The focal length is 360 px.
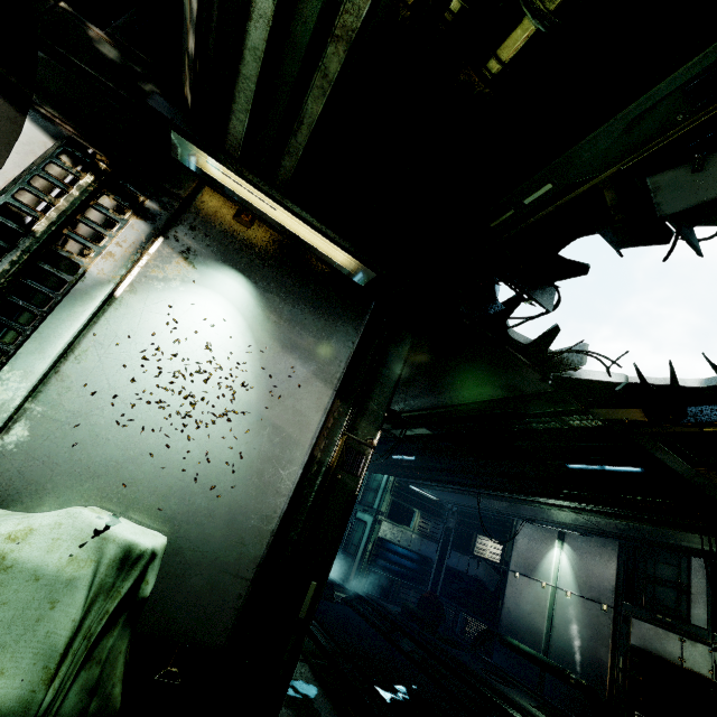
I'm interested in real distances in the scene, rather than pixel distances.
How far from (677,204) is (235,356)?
2850mm

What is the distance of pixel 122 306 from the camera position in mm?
2238

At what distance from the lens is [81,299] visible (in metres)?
2.12

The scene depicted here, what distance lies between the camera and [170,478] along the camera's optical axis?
85.2 inches

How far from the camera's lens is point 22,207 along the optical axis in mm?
2109

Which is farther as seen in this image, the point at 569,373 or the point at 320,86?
the point at 569,373

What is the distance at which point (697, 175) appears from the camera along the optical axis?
74.7 inches

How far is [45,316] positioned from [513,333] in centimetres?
424

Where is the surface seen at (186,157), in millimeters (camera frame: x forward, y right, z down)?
(2496, -1197, -1400)

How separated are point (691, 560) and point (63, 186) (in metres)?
13.2

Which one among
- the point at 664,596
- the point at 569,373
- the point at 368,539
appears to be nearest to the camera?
the point at 569,373

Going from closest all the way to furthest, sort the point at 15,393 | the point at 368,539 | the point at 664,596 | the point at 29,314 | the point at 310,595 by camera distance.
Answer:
the point at 15,393, the point at 29,314, the point at 310,595, the point at 664,596, the point at 368,539

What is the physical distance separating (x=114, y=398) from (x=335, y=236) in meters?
1.76

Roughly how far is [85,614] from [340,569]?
15326 millimetres

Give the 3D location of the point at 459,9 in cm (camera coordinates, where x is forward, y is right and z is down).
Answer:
(151, 43, -147)

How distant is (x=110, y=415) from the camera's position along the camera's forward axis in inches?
82.4

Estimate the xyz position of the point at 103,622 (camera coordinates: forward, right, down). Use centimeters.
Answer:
(136, -97, 100)

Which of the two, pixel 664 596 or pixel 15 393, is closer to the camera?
pixel 15 393

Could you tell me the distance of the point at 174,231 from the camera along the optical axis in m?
2.48

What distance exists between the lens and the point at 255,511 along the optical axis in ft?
7.69

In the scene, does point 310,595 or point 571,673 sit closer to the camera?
point 310,595

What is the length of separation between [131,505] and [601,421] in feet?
16.6

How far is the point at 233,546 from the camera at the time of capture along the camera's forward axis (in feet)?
7.36
